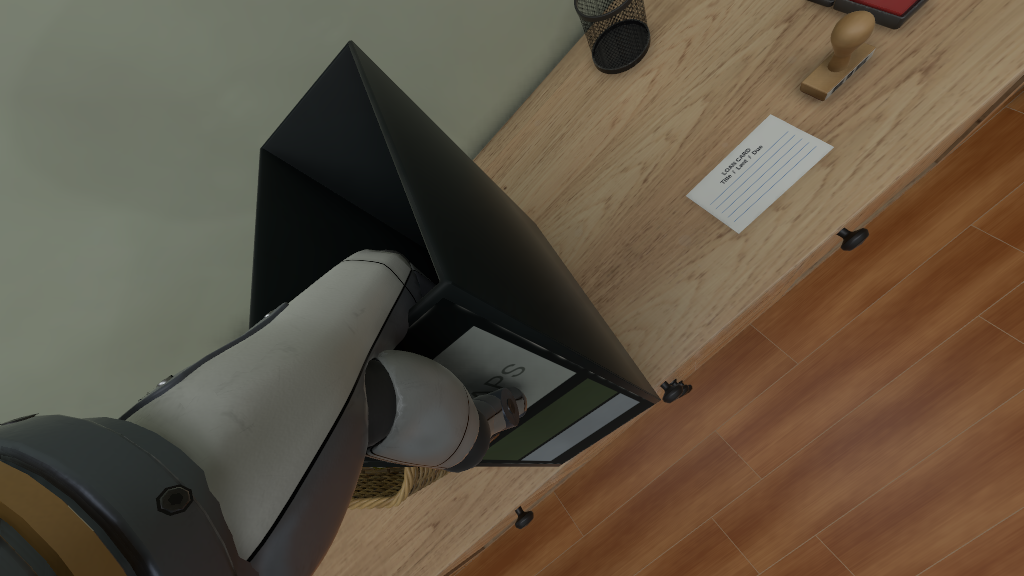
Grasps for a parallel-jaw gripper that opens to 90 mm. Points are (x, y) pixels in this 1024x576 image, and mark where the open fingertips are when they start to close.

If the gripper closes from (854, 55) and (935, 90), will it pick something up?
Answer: No

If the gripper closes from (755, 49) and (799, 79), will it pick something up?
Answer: No

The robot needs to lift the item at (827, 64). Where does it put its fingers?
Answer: [[801, 58], [893, 28]]

